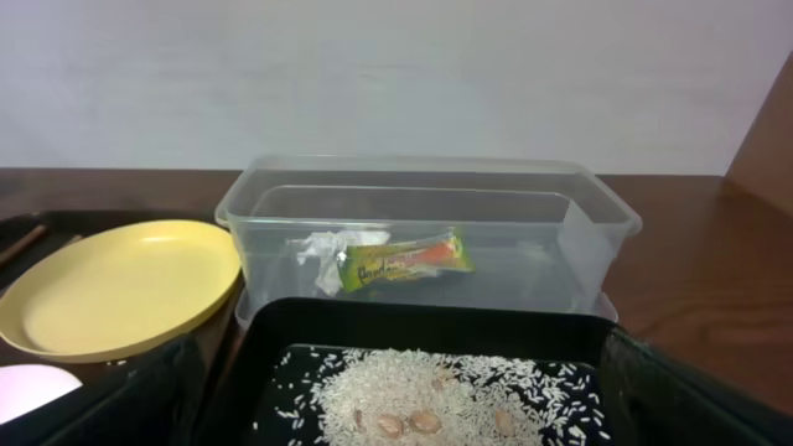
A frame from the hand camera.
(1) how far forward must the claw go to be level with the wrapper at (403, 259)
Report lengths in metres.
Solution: 0.203 metres
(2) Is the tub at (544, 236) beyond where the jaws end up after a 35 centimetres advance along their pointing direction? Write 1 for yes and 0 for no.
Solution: 0
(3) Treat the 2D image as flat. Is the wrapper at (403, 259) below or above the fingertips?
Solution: above
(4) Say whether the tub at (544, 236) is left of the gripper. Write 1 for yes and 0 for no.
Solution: 0
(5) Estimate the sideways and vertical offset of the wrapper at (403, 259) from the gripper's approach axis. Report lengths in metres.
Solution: 0.007 metres to the right, then 0.087 metres down
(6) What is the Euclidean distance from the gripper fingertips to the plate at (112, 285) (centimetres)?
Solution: 37.7 centimetres
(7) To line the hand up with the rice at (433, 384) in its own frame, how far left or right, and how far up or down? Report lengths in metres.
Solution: 0.028 metres to the right, then 0.153 metres down
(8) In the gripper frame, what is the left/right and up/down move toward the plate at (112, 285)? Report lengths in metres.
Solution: 0.260 metres to the left, then 0.135 metres down
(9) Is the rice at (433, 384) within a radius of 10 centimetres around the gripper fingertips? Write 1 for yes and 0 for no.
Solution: 0
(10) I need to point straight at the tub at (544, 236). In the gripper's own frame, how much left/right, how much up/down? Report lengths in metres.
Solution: 0.116 metres to the right, then 0.068 metres down
